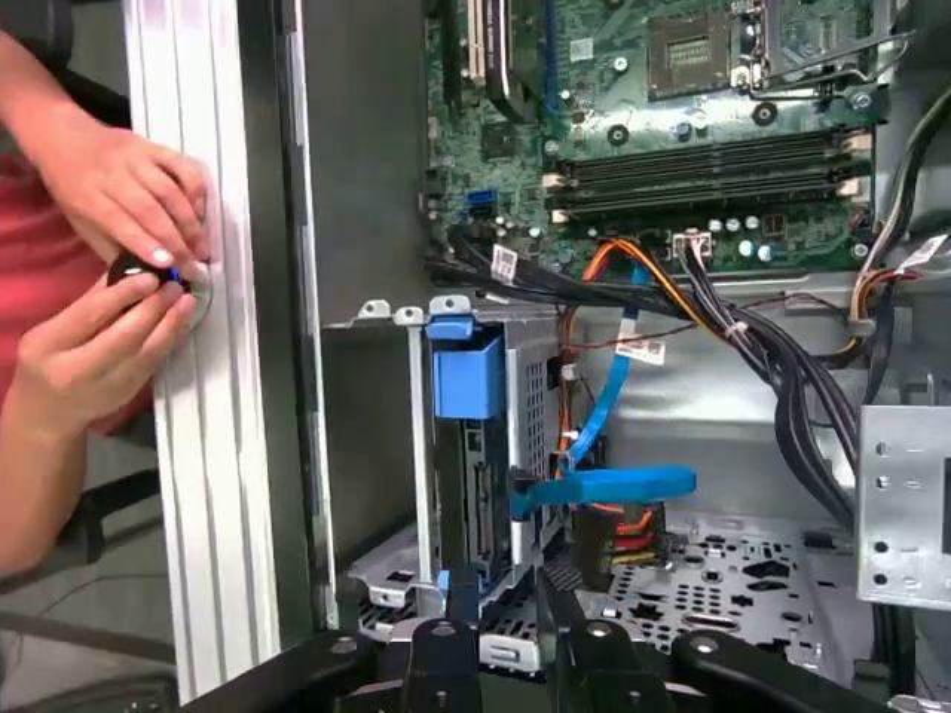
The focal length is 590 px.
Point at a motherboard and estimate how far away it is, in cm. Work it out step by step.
Position in the image: (661, 125)
Edge pixels: (428, 138), (872, 138)
Apparent size = 872 - 428 = 444 px
True size ≈ 24.4 cm
Depth = focal length · true size / apparent size = 590 · 24.4 / 444 = 32.4 cm
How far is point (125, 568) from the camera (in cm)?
152.4
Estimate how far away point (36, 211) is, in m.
0.659
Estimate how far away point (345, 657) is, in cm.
10.3
